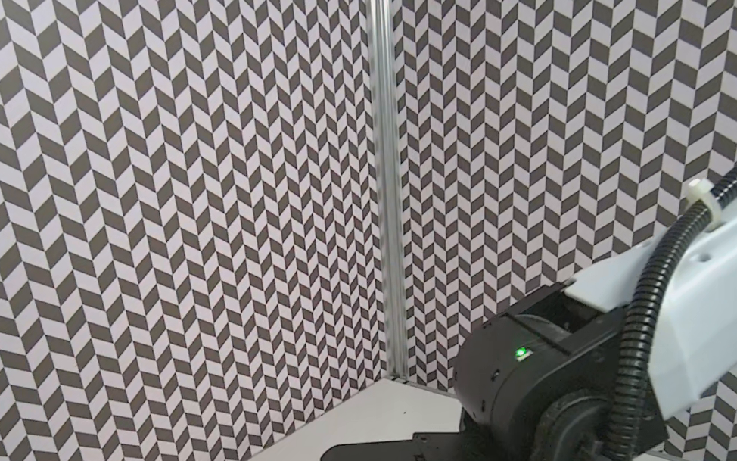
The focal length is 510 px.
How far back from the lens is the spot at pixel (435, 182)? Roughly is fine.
930 millimetres

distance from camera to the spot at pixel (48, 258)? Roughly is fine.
530 millimetres

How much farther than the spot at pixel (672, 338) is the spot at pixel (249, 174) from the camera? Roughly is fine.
537 millimetres

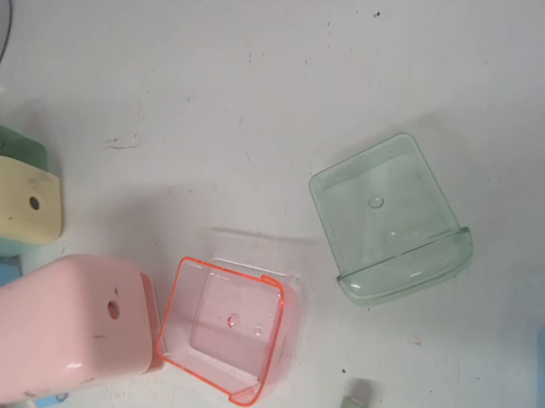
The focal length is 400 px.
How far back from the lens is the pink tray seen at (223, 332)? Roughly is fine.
212 millimetres

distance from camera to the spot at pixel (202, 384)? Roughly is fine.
208 millimetres

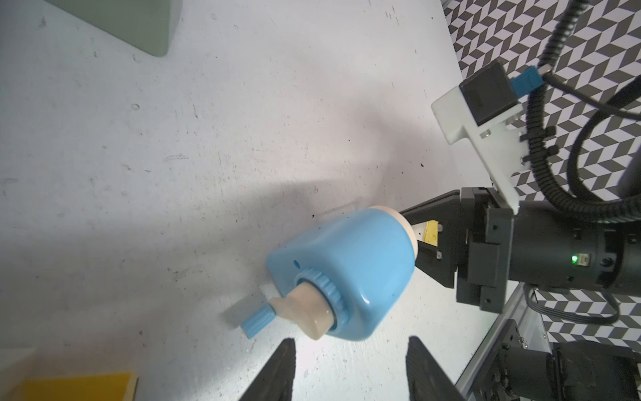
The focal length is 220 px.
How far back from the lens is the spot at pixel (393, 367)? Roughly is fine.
228 millimetres

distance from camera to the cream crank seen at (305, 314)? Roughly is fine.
97 millimetres

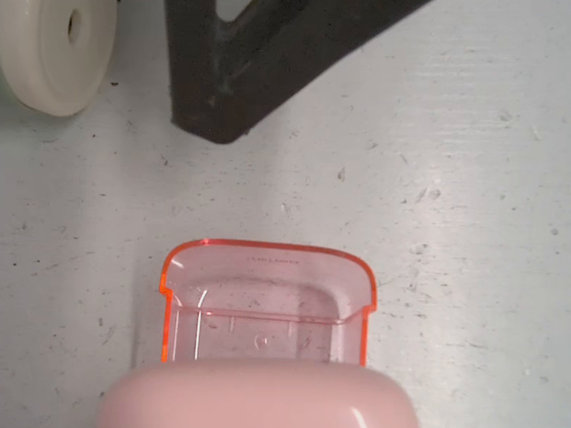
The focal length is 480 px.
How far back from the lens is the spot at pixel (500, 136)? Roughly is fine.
177 millimetres

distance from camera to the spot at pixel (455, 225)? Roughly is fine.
167 millimetres

